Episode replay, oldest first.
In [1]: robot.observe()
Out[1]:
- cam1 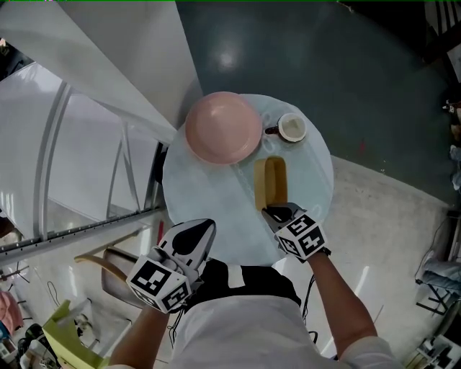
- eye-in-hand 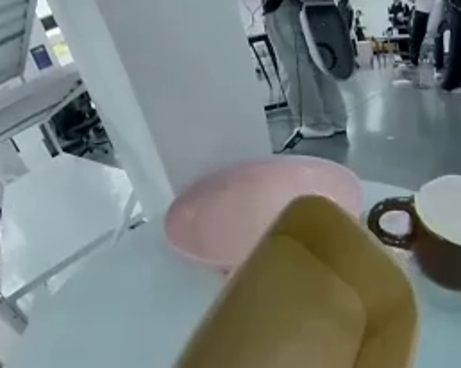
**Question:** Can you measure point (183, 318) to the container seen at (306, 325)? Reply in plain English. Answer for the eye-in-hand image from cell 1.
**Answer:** The 3D distance between point (183, 318) and the container seen at (306, 325) comes to 0.145m.

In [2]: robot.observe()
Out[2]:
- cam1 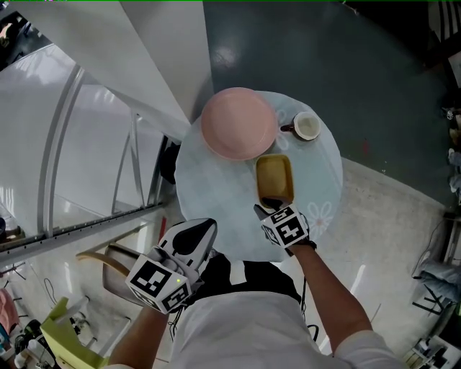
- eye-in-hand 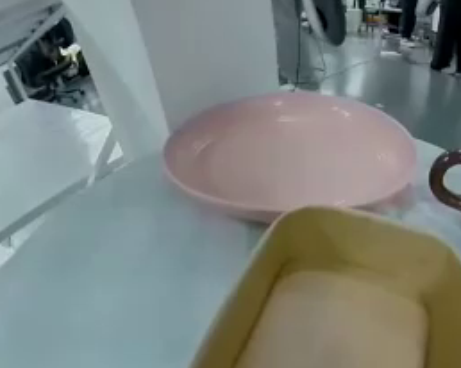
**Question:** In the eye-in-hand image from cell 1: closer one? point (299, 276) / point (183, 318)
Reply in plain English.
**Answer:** Depth-wise, of point (299, 276) and point (183, 318), the nearer is point (299, 276).

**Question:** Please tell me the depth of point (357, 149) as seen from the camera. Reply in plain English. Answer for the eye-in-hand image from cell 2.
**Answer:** The z-distance from the camera to point (357, 149) is 0.300m.

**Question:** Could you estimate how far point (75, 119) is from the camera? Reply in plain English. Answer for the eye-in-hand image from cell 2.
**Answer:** The distance between the lens and point (75, 119) is 0.982m.

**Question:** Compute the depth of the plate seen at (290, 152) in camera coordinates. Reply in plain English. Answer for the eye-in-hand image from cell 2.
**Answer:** The estimated depth of the plate seen at (290, 152) from the camera is 0.331m.

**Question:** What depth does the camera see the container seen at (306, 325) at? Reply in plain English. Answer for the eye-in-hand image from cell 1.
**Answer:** The depth of the container seen at (306, 325) is 0.150m.

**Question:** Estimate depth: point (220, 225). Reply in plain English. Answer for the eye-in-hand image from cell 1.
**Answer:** Point (220, 225) sits 0.381m from the camera.

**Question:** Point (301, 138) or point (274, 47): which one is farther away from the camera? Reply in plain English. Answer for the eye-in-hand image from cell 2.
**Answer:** As for point (301, 138) and point (274, 47), the farther away is point (274, 47).

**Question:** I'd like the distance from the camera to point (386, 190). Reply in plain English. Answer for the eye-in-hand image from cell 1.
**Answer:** Point (386, 190) lies at roughly 0.365m from the camera.

